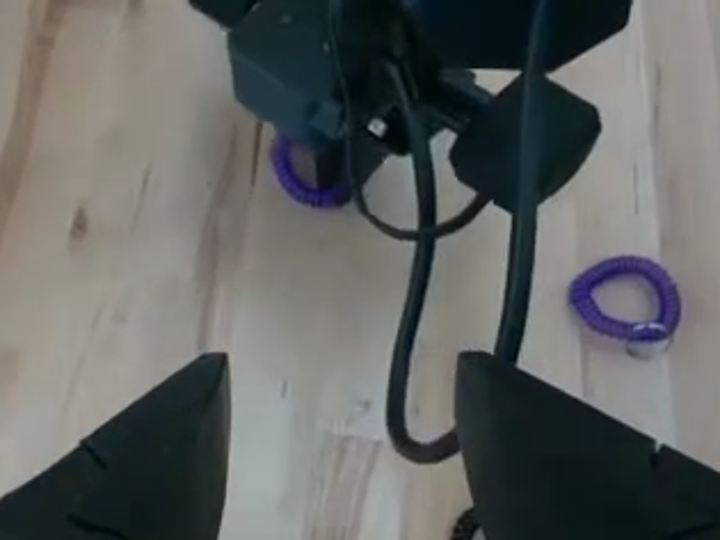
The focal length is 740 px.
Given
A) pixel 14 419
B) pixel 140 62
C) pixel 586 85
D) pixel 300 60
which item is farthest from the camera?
pixel 586 85

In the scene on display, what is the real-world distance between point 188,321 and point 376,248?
0.337 feet

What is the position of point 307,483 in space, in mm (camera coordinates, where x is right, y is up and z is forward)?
(-25, -97, 339)

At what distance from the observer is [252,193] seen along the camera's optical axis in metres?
0.383

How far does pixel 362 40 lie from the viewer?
0.851 feet

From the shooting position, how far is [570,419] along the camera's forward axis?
0.085 metres

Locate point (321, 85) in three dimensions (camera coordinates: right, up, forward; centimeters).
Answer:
(-1.4, 6.4, 25.7)

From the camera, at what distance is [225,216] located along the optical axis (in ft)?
1.231

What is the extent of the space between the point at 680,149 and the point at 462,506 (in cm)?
24.1

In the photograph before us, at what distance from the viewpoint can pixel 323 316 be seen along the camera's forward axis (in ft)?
1.204

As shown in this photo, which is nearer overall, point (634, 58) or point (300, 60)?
point (300, 60)

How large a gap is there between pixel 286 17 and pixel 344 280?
0.144 metres

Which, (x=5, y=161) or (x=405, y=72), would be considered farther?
(x=5, y=161)

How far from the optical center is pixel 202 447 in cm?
8.0

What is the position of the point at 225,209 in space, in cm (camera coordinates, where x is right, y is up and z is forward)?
(-7.0, 3.1, 37.7)

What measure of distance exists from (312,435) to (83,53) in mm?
239

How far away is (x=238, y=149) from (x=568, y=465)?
33.4 cm

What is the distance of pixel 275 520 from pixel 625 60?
33.2 centimetres

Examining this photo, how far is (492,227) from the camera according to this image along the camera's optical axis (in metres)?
0.402

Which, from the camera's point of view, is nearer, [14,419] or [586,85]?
[14,419]

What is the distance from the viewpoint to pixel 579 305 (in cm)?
39.0

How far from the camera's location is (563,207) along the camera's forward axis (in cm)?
41.5

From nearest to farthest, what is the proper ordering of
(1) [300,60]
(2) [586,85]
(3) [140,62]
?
(1) [300,60]
(3) [140,62]
(2) [586,85]
